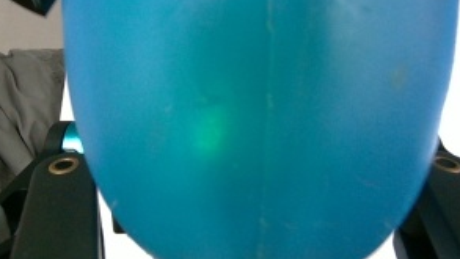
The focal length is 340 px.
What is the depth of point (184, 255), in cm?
5.7
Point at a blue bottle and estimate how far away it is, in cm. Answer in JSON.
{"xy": [259, 8], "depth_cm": 4.3}
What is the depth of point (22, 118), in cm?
35.9
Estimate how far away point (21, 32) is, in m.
1.16
